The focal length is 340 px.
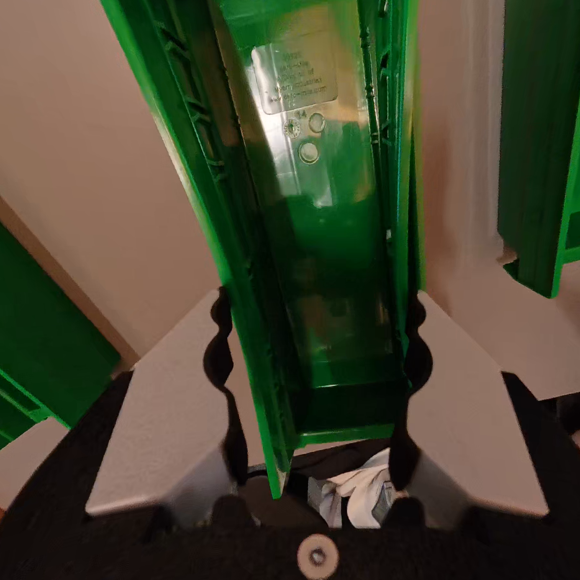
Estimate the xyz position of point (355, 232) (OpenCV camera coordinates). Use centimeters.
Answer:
(3.9, -3.1, 19.6)

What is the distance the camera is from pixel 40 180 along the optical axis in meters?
0.290

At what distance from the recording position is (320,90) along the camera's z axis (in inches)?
6.97

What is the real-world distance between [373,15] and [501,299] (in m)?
0.263

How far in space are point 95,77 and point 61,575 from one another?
28.7 centimetres

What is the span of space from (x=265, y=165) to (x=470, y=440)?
0.550ft

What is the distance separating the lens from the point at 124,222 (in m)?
0.302

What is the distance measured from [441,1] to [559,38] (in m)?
0.086

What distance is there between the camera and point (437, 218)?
280mm

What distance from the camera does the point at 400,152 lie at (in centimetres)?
12.2

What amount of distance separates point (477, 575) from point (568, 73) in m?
0.210

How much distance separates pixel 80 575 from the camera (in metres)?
0.050

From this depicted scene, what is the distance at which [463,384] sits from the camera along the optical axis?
0.263 feet

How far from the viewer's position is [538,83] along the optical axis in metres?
0.186

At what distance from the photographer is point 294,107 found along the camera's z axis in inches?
7.14

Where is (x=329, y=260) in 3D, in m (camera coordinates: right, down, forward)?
(0.026, -0.016, 0.205)

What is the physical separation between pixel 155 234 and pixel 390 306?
0.685 ft

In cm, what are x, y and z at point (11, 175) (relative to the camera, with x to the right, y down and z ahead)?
(-20.7, -8.3, 28.9)
